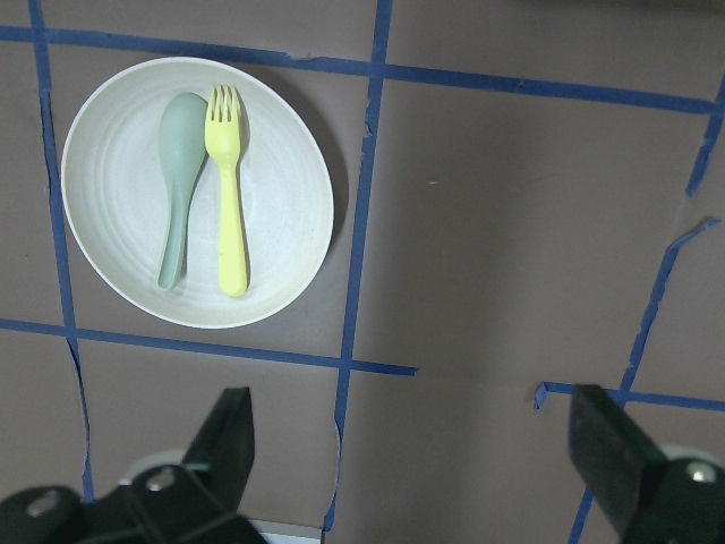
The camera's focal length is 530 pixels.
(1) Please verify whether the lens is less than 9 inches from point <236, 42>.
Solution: no
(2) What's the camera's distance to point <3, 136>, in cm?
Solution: The camera is 39.9 centimeters from point <3, 136>.
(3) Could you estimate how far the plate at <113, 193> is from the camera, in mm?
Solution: Depth: 401 millimeters.
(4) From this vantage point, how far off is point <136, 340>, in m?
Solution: Its depth is about 0.457 meters.
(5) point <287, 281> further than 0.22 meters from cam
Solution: yes
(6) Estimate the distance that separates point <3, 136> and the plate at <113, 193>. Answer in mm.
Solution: approx 94 millimeters
